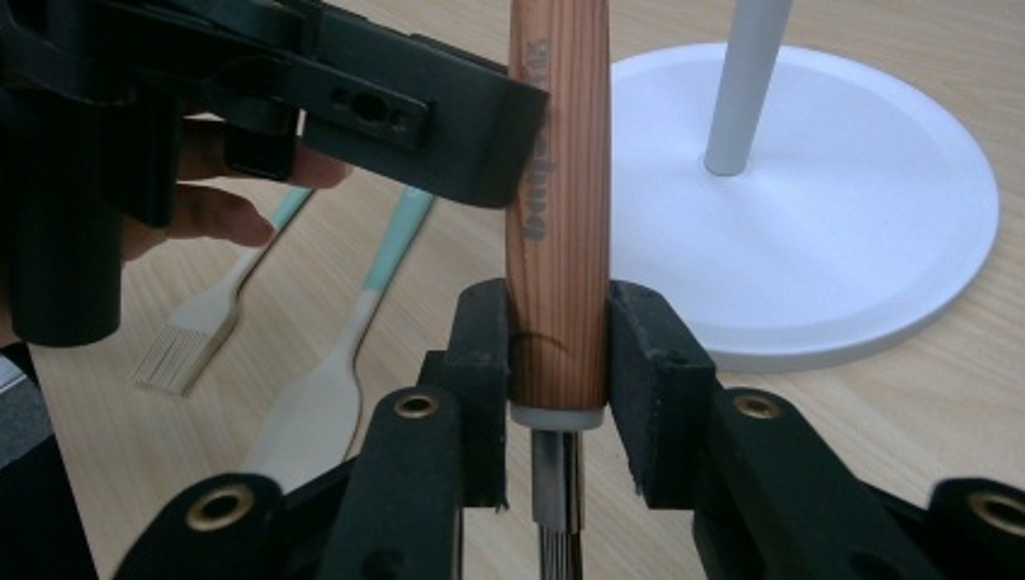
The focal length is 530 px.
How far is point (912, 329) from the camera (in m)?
0.189
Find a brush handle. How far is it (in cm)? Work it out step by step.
Position in the image: (557, 223)
Endpoints: (516, 205), (607, 205)
Size in the image = 607 - 516 = 91 px
Actual size ~ 1.6 cm
Distance = focal length * actual size / size in the image = 530 * 1.6 / 91 = 9.3 cm
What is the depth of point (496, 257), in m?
0.250
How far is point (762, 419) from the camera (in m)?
0.066
